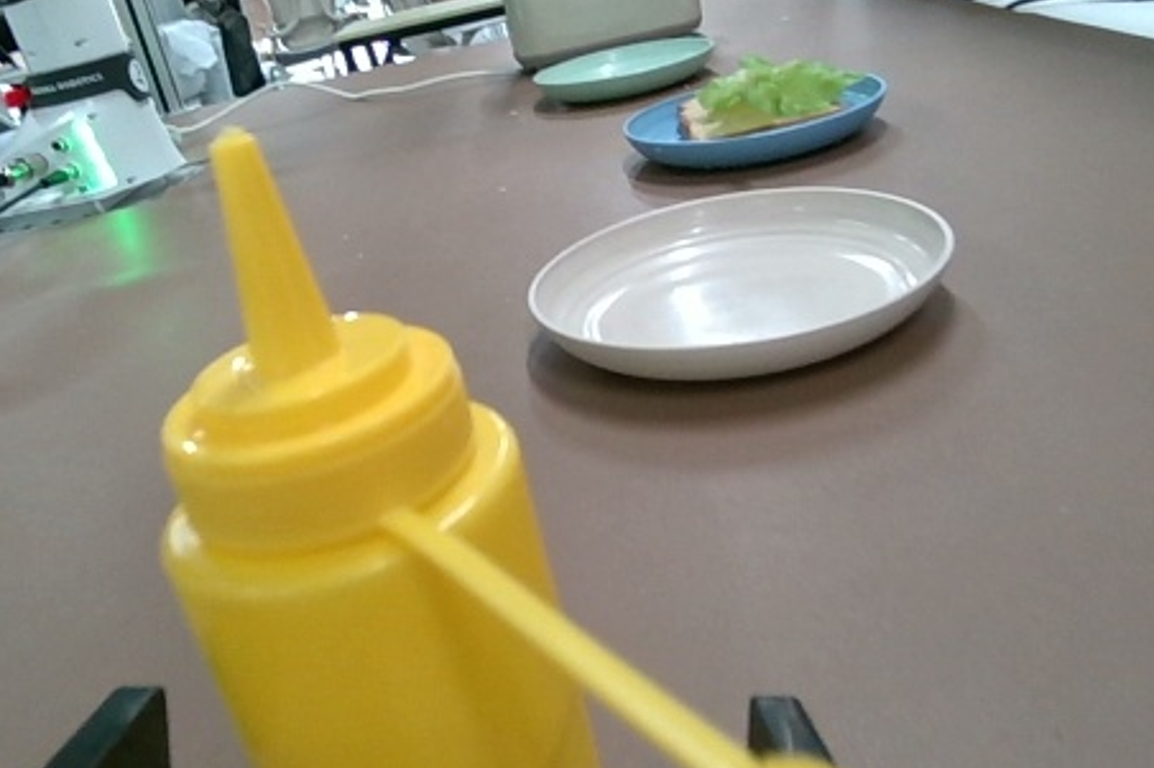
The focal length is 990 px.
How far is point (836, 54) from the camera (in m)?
1.002
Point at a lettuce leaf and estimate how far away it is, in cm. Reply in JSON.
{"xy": [762, 95], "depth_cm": 70.9}
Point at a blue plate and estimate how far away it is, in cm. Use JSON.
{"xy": [800, 141], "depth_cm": 67.8}
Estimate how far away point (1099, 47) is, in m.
0.809
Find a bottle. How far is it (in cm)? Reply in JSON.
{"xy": [419, 746], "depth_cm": 11.8}
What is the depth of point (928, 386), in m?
0.378
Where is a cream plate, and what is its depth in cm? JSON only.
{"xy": [756, 281], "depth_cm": 49.1}
